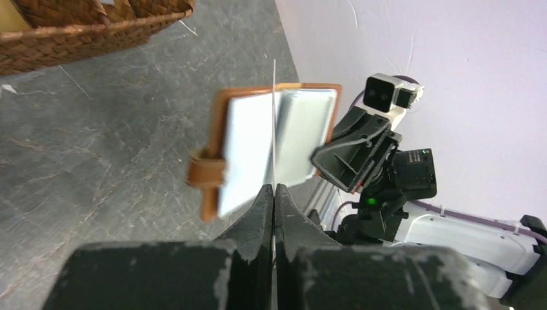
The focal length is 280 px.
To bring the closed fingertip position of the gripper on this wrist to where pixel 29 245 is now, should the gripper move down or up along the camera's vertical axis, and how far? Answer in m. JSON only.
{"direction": "down", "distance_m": 0.045}

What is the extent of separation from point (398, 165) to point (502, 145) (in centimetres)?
42.4

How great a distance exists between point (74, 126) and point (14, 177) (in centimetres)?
5.8

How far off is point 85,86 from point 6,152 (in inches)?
3.22

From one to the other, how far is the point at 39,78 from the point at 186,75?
0.164m

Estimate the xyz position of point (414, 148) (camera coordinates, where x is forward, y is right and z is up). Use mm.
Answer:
(700, 344, 19)

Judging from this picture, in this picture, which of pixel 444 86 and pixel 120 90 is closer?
pixel 120 90

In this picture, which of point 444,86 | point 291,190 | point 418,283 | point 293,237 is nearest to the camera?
point 418,283

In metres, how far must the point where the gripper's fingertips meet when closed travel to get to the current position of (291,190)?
0.418

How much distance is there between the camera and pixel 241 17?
0.511 m

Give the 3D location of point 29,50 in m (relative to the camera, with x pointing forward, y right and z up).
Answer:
(0.172, -0.155, 0.065)

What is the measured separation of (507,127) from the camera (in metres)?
0.613

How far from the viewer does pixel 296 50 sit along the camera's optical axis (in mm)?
719

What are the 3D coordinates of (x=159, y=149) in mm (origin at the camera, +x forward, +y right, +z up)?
(305, -130, 7)

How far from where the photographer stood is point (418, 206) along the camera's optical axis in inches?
16.88

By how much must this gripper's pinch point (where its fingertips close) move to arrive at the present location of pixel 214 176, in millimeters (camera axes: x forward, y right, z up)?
(37, -41, 5)

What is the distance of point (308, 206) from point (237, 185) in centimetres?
43.7

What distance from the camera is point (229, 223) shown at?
385mm

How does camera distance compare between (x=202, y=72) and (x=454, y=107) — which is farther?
(x=454, y=107)

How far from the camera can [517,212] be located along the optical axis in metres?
0.667

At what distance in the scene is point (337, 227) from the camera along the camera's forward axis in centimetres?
76.6

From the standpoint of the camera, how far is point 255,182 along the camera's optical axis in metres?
0.234

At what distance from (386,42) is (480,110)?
25.9 cm

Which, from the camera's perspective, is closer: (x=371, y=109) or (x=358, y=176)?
(x=358, y=176)

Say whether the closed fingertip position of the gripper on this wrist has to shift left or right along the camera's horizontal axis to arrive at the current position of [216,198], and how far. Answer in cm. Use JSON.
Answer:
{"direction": "left", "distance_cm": 4.3}

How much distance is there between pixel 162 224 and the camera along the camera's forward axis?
0.961ft

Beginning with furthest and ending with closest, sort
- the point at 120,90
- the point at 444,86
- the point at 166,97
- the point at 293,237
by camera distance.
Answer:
1. the point at 444,86
2. the point at 166,97
3. the point at 120,90
4. the point at 293,237
